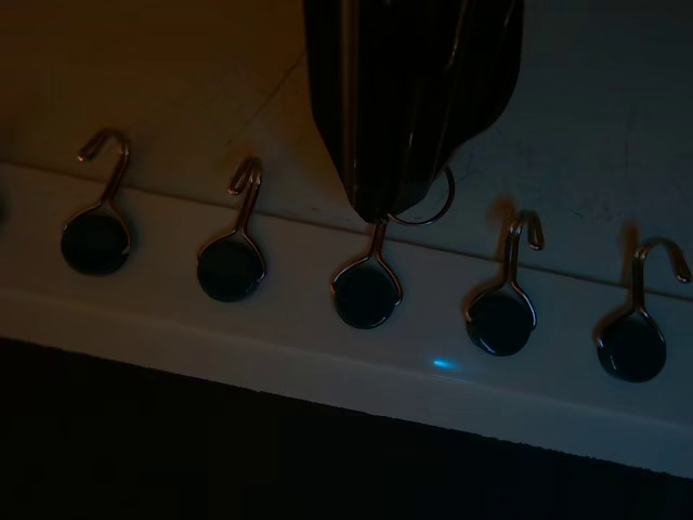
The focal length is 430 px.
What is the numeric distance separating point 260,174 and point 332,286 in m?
0.037

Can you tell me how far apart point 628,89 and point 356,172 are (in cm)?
9.2

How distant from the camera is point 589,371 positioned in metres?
0.115

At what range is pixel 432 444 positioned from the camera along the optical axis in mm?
120

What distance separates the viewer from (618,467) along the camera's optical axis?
0.382 ft

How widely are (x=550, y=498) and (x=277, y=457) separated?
7.8cm

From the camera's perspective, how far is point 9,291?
11.5 cm

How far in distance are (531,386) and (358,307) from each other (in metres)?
0.051

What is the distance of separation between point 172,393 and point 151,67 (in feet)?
0.306

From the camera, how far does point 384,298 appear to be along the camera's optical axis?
0.371 ft

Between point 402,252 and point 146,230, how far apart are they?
0.070m

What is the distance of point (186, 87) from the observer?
119 millimetres

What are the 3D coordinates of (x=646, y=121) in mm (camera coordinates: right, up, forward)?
(83, 40, 119)

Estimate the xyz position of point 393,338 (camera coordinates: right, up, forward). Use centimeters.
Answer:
(1.2, -2.0, 11.5)

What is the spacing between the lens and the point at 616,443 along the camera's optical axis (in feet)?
0.377

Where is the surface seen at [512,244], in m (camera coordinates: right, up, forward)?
(0.044, 0.006, 0.116)

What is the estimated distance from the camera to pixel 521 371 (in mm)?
115

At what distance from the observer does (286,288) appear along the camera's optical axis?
0.379 feet
